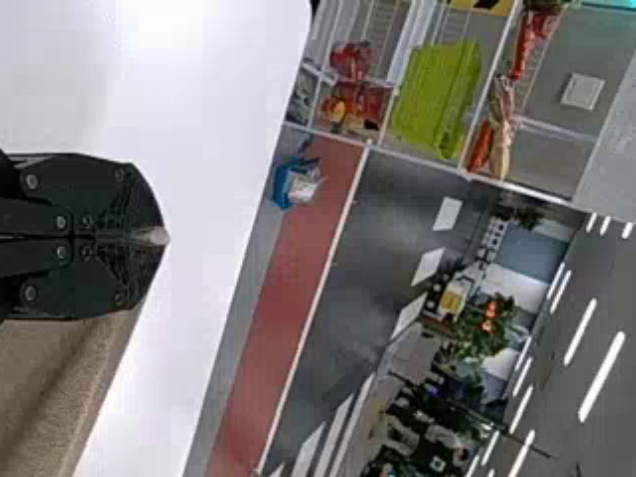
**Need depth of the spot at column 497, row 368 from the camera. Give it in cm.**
1175.4 centimetres

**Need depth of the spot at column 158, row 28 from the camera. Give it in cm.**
39.4 centimetres

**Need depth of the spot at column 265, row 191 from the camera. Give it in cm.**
217.5 centimetres

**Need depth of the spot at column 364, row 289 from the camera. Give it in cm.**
448.2 centimetres

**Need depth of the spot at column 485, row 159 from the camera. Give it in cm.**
134.7 centimetres

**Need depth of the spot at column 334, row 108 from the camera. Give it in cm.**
155.6 centimetres

